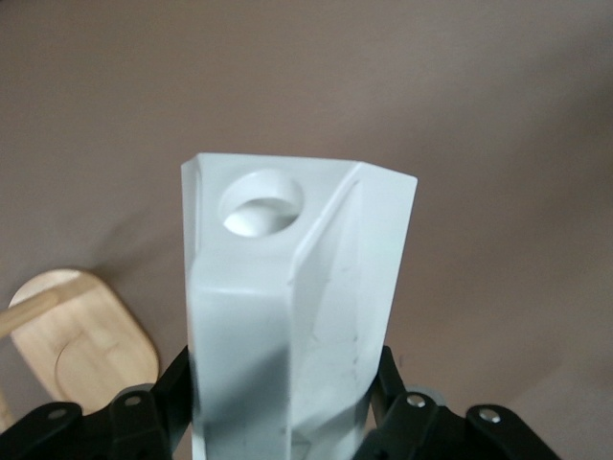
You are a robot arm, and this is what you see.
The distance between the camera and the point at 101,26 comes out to 46 cm.
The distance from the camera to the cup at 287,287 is 8 cm.
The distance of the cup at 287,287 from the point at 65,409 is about 8 cm.
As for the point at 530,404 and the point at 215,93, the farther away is the point at 530,404.
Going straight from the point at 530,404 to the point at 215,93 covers 69 cm.
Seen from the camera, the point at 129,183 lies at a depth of 48 cm.
